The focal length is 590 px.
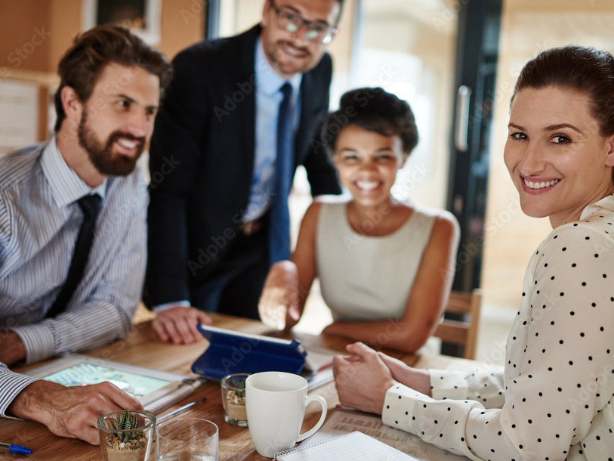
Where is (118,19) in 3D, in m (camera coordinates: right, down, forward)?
(-1.05, -1.17, 3.26)

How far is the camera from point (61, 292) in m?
1.62

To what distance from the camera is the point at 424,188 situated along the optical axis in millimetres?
3201

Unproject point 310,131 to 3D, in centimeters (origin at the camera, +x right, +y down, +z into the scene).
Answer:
(1, -40, 239)

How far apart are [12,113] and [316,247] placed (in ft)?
6.21

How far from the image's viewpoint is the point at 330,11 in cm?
210

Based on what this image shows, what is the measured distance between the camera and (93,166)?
5.44 ft

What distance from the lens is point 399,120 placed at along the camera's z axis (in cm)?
191

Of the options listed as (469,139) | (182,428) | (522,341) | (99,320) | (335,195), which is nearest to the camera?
(182,428)

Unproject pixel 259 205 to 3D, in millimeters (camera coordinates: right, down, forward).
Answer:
(-191, -102, 2369)

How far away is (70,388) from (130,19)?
2.69 metres

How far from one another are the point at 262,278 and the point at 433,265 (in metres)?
0.87

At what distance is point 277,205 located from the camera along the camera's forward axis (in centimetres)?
236

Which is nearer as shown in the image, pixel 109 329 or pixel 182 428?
pixel 182 428

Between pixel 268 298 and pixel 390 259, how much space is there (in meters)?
0.45

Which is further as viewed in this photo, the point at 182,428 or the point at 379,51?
the point at 379,51

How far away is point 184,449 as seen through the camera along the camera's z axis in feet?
2.79

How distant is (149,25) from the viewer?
322 cm

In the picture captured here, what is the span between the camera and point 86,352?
4.75 ft

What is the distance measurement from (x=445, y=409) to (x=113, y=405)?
57 centimetres

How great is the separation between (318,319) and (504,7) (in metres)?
2.23

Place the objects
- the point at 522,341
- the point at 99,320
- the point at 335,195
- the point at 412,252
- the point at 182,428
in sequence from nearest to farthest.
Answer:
the point at 182,428, the point at 522,341, the point at 99,320, the point at 412,252, the point at 335,195
